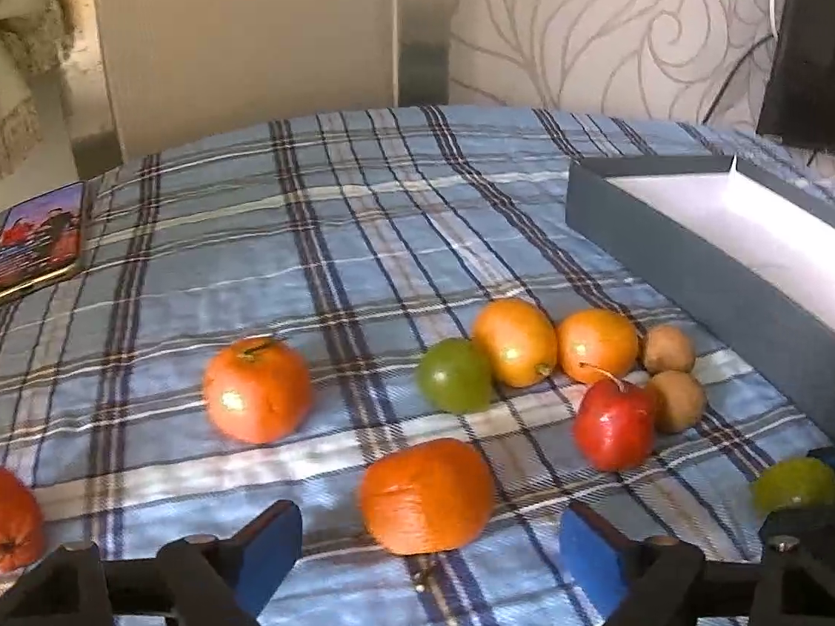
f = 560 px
Q: Sorting the green fruit at pixel (456,370) and the red fruit at pixel (612,427) by pixel x in descending order, which comes first, the green fruit at pixel (456,370) or the red fruit at pixel (612,427)?
A: the red fruit
Q: If the red fruit at pixel (612,427) rolls and bumps the green fruit at pixel (456,370), does the green fruit at pixel (456,370) get pushed right or left as the camera sees it?
A: left
